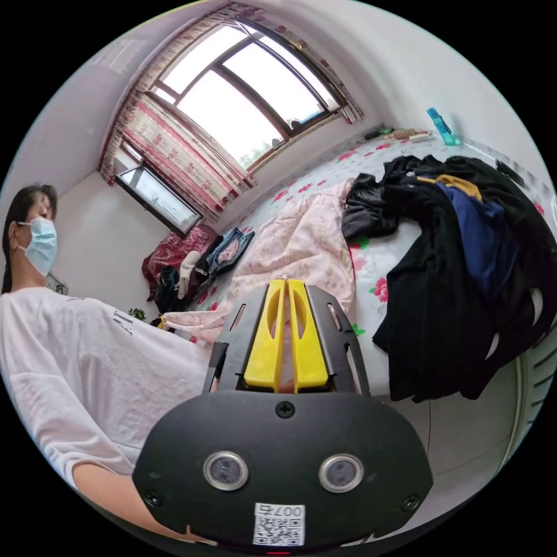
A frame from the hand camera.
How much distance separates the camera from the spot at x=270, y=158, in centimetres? 147.9 cm
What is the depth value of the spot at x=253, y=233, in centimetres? 120.6 cm
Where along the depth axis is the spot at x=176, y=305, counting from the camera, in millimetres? 1338 mm
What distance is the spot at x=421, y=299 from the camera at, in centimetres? 24.5 cm
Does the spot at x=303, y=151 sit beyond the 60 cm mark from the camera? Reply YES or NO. YES
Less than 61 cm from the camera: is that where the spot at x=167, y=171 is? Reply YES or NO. NO
